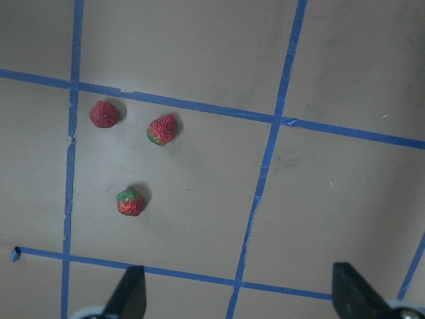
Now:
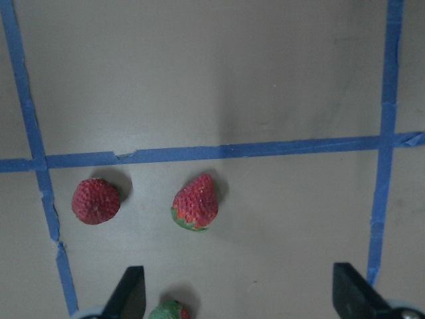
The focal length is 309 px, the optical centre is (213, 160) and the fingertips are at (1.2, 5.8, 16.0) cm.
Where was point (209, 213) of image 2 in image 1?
[168, 134]
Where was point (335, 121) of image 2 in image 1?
[250, 101]
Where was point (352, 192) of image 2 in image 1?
[253, 145]
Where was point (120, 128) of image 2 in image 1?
[128, 76]
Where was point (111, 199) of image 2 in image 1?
[114, 114]
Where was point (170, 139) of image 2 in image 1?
[156, 90]
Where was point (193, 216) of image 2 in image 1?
[159, 134]
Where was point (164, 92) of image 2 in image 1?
[158, 61]
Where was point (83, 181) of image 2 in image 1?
[99, 101]
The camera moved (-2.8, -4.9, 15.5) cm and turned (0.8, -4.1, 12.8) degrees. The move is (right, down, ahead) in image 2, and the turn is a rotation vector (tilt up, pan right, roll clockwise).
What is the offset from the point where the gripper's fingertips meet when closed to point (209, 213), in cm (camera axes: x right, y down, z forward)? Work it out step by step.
Same point in image 1: (168, 134)
Lens distortion: small
Without the rotation = (168, 134) rotated by (-0.8, 4.1, -12.8) degrees = (186, 147)
Shift in y = 147 - 213 = -66 px
Pixels from centre = 147 - 160 = -13 px
Depth = (focal length * move down - pixels from centre * move ahead) / shift = (309 * (-4.9) - (-13) * 15.5) / (-66) = (-1514.1 - (-201.5)) / (-66) = -1312.6 / (-66) = 19.9 cm
Right of the camera = (x - centre x) * depth / focal length = (209 - 213) * 19.9 / 309 = -0.3 cm
Down from the camera = (y - centre y) * depth / focal length = (213 - 160) * 19.9 / 309 = 3.4 cm
Offset = (right, down, depth) - fingertips = (-0.3, 3.4, 19.9) - (1.2, 5.8, 16.0) = (-1.5, -2.4, 3.9) cm
Would the fingertips close on that exact spot? no
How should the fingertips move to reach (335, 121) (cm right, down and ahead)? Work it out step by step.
Same point in image 1: (250, 101)
Lens distortion: small
Without the rotation = (250, 101) rotated by (-0.8, 4.1, -12.8) degrees = (259, 96)
Shift in x = 259 - 335 = -76 px
Pixels from centre = 259 - 213 = 46 px
Depth = (focal length * move right - pixels from centre * move ahead) / shift = (309 * (-2.8) - 46 * 15.5) / (-76) = (-865.2 - 713) / (-76) = -1578.2 / (-76) = 20.8 cm
Right of the camera = (x - centre x) * depth / focal length = (335 - 213) * 20.8 / 309 = 8.2 cm
Down from the camera = (y - centre y) * depth / focal length = (121 - 160) * 20.8 / 309 = -2.6 cm
Offset = (right, down, depth) - fingertips = (8.2, -2.6, 20.8) - (1.2, 5.8, 16.0) = (7.0, -8.4, 4.8) cm
Would the fingertips close on that exact spot? no
